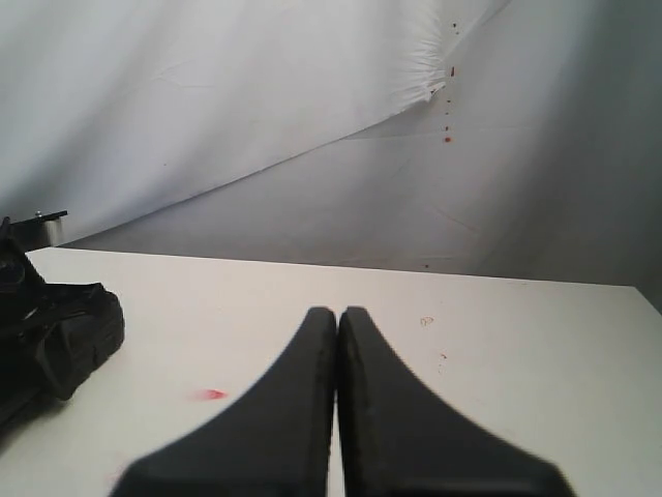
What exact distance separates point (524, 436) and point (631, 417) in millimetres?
105

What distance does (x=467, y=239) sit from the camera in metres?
0.94

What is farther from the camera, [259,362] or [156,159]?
[156,159]

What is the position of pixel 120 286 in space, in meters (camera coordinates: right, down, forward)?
(-0.264, 0.073, 0.646)

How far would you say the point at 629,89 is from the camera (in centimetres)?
81.8

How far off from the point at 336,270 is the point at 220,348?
222 millimetres

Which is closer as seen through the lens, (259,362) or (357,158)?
(259,362)

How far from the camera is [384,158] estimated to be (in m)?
0.91

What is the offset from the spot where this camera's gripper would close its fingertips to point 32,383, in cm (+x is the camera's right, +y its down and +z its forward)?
(-24.2, 9.2, 29.7)

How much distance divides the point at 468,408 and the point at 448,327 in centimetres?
13.0

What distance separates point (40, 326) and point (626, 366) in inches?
21.34

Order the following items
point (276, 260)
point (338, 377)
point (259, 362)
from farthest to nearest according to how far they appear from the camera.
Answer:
point (276, 260) → point (259, 362) → point (338, 377)

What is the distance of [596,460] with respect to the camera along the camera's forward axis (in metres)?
0.40

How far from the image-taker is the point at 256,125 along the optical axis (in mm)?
908

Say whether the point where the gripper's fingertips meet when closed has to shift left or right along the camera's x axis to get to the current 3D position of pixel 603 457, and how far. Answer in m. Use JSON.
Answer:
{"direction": "right", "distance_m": 0.214}

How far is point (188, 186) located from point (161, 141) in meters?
0.09

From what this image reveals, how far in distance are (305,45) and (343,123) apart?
14.3 cm

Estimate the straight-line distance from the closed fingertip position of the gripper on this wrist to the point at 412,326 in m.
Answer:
0.47

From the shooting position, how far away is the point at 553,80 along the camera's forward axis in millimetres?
825

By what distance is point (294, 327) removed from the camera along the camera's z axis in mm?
566

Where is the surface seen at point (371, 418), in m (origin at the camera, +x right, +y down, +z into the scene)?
(0.006, 0.026, 0.070)

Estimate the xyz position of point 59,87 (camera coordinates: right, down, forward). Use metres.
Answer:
(-0.477, -0.248, 0.909)

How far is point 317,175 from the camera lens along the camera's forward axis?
93.1 centimetres

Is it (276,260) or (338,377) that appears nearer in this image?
(338,377)

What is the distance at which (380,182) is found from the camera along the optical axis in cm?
92.2

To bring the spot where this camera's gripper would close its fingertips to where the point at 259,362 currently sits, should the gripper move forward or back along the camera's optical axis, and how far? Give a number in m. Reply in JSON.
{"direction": "forward", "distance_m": 0.385}

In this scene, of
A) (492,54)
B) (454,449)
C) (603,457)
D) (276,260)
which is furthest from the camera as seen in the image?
(276,260)
